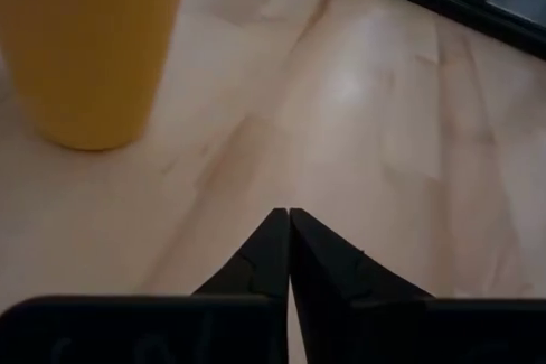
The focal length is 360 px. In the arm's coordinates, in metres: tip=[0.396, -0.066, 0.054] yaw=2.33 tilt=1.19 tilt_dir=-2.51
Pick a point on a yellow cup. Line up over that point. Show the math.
Yellow cup: pixel (82, 12)
Going straight down, the gripper lands at: (240, 313)
Error right in the picture: about -0.079 m
Error up in the picture: about 0.057 m
Picture right, in the arm's axes = (cos(yaw), sin(yaw)) = (cos(2.33), sin(2.33)) = (-0.688, 0.725)
Picture up, in the arm's axes = (-sin(yaw), cos(yaw)) = (-0.725, -0.688)
Move = error right * picture right + error up * picture up = -0.079 * (-0.688, 0.725) + 0.057 * (-0.725, -0.688) = (0.013, -0.096) m
Target = tip + move = (0.396, -0.066) + (0.013, -0.096) = (0.409, -0.162) m
Length of the move = sqrt(0.013^2 + (-0.096)^2) = 0.097 m
Lined up before the move (within 0.02 m)? 0.097 >= 0.02, so no
